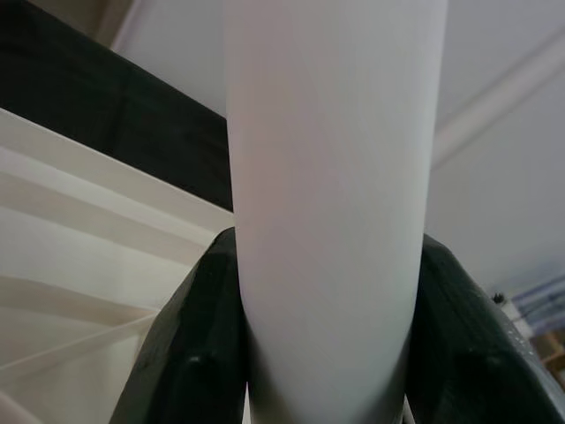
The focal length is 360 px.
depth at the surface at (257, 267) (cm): 6.1
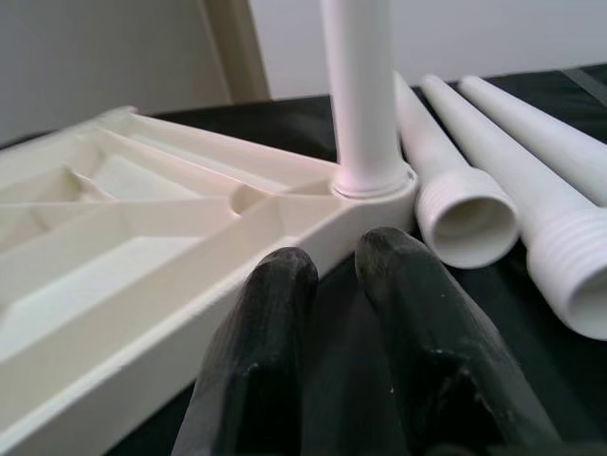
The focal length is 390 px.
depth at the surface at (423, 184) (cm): 18.8
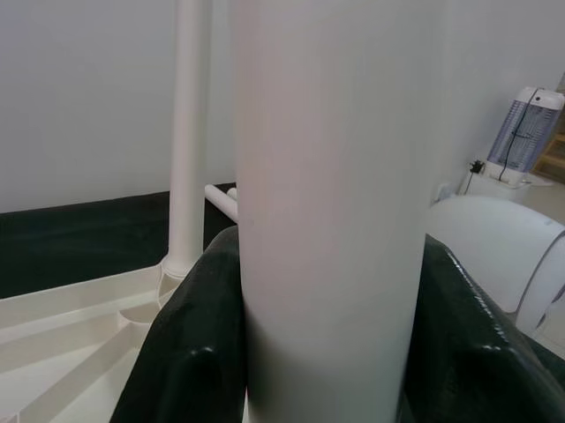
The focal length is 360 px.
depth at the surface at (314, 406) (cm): 6.2
